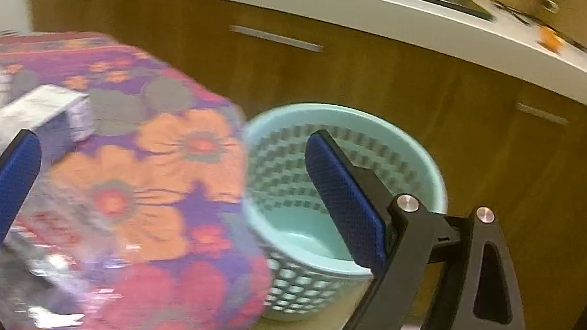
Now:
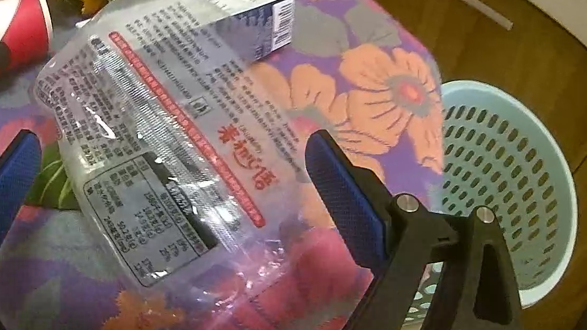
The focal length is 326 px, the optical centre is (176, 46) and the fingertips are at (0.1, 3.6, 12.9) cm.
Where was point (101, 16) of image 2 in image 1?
out of view
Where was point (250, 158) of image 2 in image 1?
[59, 228]
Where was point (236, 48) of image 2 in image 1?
[47, 148]
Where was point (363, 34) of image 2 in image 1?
[160, 104]
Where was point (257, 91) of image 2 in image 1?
[55, 183]
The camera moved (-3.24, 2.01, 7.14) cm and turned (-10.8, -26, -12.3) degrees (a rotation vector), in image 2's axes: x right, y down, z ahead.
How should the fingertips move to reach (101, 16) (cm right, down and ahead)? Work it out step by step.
Match in image 1: out of view, so can't triangulate
Depth by eye ≈ 15.8 cm
Right of the camera = (x - centre x) * depth / focal length = (101 - 176) * 15.8 / 326 = -3.6 cm
Down from the camera = (y - centre y) * depth / focal length = (16 - 46) * 15.8 / 326 = -1.5 cm
Offset = (right, down, depth) - fingertips = (-3.6, -1.5, 15.8) - (0.1, 3.6, 12.9) = (-3.7, -5.1, 2.9) cm
Would the fingertips close on that exact spot? no
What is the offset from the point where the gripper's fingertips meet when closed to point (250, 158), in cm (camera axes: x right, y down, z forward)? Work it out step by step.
Match in image 1: (59, 228)
Lens distortion: too large to triangulate
Depth by eye ≈ 11.4 cm
Right of the camera ≈ 2.8 cm
Down from the camera ≈ 4.2 cm
Offset = (right, down, depth) - fingertips = (2.8, 4.2, 11.4) - (0.1, 3.6, 12.9) = (2.7, 0.6, -1.5) cm
Would the fingertips close on that exact spot? maybe
